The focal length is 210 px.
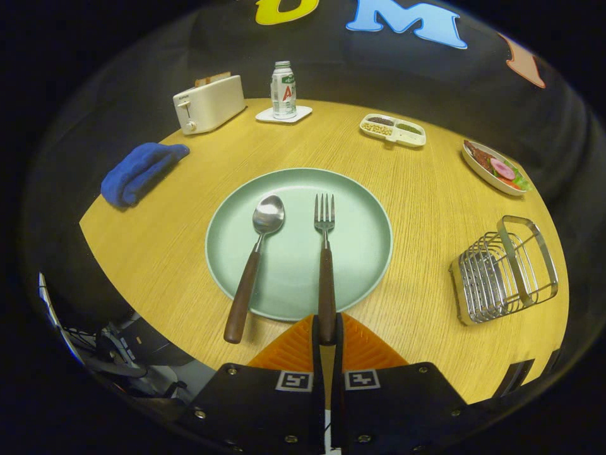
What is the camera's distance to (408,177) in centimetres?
31.0

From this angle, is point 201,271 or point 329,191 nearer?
point 201,271

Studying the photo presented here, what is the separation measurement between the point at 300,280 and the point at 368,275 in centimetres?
6.9

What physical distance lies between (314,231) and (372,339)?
16.2 centimetres

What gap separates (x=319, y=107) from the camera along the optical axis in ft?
1.820

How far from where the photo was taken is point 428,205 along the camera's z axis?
0.876 feet

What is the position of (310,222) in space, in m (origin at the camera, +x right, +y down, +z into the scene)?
(0.009, -0.008, 0.250)

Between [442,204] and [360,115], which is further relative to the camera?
[360,115]

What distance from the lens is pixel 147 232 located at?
0.862ft

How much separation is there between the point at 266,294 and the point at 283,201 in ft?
0.463

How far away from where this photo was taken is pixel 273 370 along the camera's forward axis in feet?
0.222

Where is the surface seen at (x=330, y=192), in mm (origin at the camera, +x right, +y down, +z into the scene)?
(37, -55, 276)

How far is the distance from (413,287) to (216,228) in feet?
0.769

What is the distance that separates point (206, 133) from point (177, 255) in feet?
1.400

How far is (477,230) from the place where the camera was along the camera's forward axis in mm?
229

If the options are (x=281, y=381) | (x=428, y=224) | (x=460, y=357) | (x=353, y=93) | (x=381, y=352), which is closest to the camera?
(x=281, y=381)

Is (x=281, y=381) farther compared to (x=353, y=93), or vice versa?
(x=353, y=93)

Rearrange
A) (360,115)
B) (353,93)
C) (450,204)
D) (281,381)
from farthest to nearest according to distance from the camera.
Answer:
1. (353,93)
2. (360,115)
3. (450,204)
4. (281,381)

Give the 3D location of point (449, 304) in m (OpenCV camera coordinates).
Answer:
(0.158, 0.097, 0.169)

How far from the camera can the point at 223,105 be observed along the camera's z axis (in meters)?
0.448

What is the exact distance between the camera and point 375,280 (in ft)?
0.570

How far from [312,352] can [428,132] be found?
2.090 feet

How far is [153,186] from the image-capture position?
0.340 m
